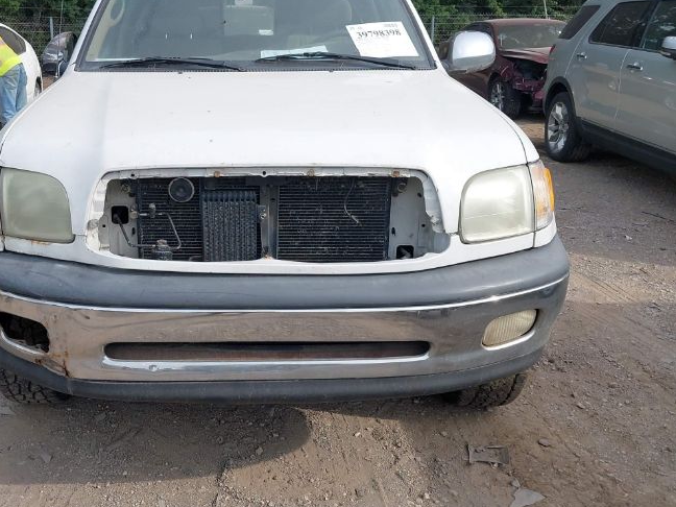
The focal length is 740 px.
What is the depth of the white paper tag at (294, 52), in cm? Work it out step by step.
Endpoints: (260, 54), (326, 47)
True size: about 32.1 cm
Apparent size = sqrt((326 - 260)^2 + (54 - 47)^2) = 66 px
Distance = focal length * true size / apparent size = 740 * 32.1 / 66 = 359.9 cm
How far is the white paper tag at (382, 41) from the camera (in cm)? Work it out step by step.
Endpoints: (346, 26), (418, 56)
True size: about 38.1 cm
Apparent size = sqrt((418 - 346)^2 + (56 - 26)^2) = 78 px
Distance = focal length * true size / apparent size = 740 * 38.1 / 78 = 361.5 cm
